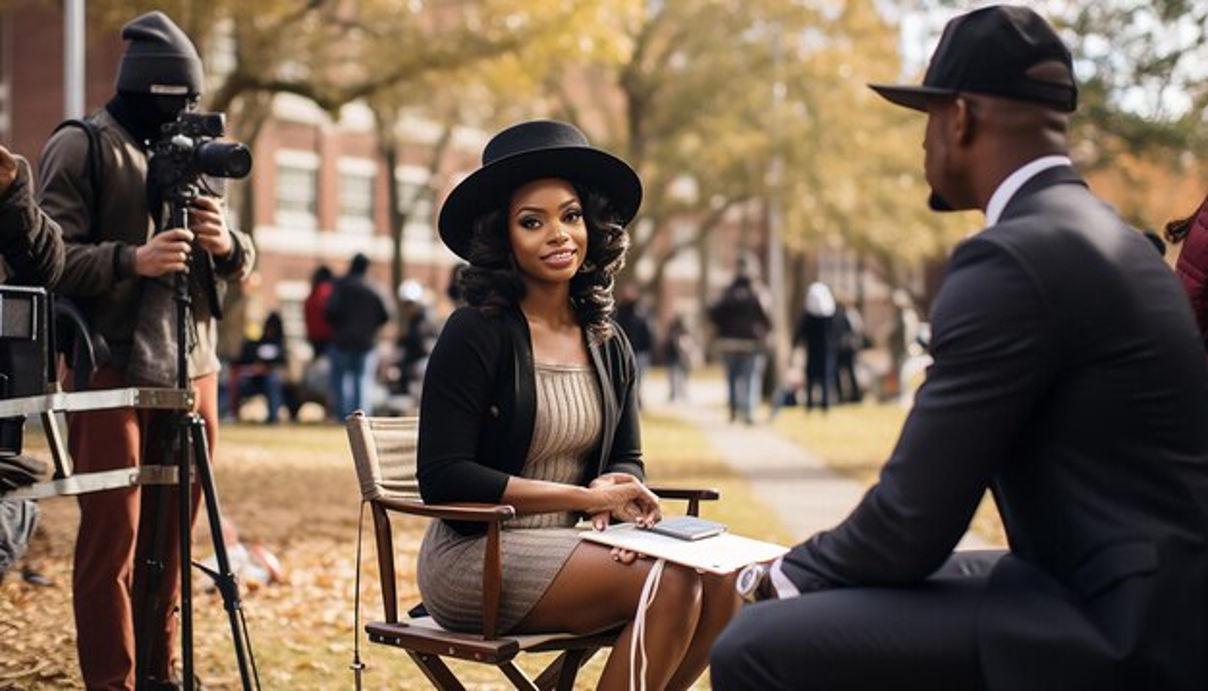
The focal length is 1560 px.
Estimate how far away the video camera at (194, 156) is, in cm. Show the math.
Edge pixels: (149, 160), (252, 160)
Real size ≈ 30.2 cm
Apparent size = 252 − 149 = 103 px
Depth = focal length × real size / apparent size = 1560 × 30.2 / 103 = 457.4 cm
